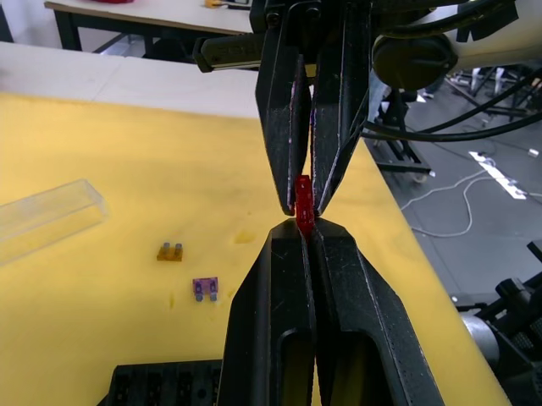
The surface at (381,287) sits 6.6 cm from the camera.
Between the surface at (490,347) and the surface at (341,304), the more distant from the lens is the surface at (490,347).
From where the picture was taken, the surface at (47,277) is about 24.9 cm away.
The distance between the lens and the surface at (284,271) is 6.7 cm.
